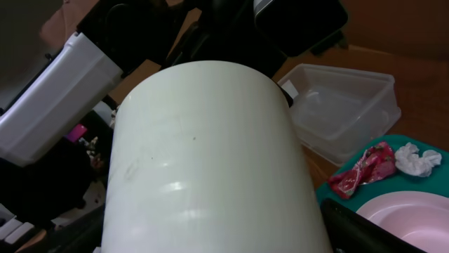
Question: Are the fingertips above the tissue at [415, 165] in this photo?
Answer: No.

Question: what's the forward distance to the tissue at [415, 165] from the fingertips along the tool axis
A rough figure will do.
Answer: Around 24 centimeters to go.

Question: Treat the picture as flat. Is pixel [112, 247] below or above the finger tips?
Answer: Pixel [112, 247] appears below the finger tips in the picture.

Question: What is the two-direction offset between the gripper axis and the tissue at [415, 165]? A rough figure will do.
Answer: Go 32 centimeters right and 14 centimeters down.

